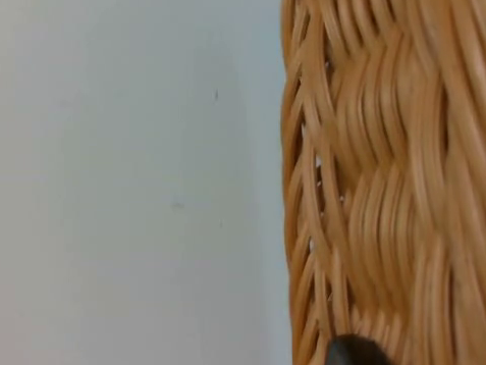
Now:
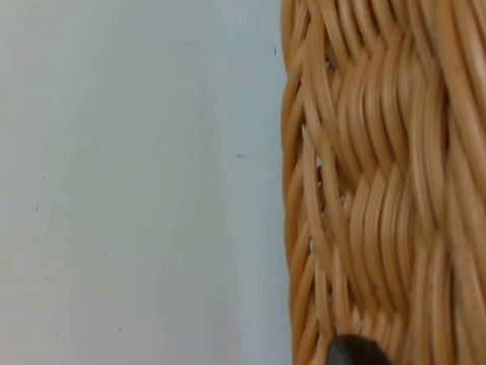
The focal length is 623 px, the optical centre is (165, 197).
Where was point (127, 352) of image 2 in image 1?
out of view
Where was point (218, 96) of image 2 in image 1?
[156, 137]
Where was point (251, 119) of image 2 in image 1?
[193, 158]
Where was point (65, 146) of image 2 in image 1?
out of view
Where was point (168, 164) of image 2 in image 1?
[96, 213]
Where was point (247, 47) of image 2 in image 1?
[190, 82]
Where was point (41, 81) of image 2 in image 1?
out of view
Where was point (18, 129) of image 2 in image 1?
out of view
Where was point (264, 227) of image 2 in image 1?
[207, 273]
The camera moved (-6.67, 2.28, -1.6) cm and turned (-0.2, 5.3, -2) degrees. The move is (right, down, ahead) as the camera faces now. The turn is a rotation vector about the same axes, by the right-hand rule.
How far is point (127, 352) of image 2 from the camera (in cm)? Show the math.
Match in image 1: out of view, so can't triangulate
Depth by eye ~ 29.6 cm
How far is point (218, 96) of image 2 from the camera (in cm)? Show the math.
Match in image 1: (156, 137)
Lens distortion: small
Without the rotation = (156, 137) rotated by (0.2, -5.3, 2) degrees = (100, 133)
Shift in x = 100 - 218 = -118 px
Pixels from centre = 100 - 165 = -65 px
Depth = (focal length * move right - pixels from centre * move ahead) / shift = (623 * (-6.67) - (-65) * (-1.6)) / (-118) = (-4155.41 - 104) / (-118) = -4259.41 / (-118) = 36.1 cm
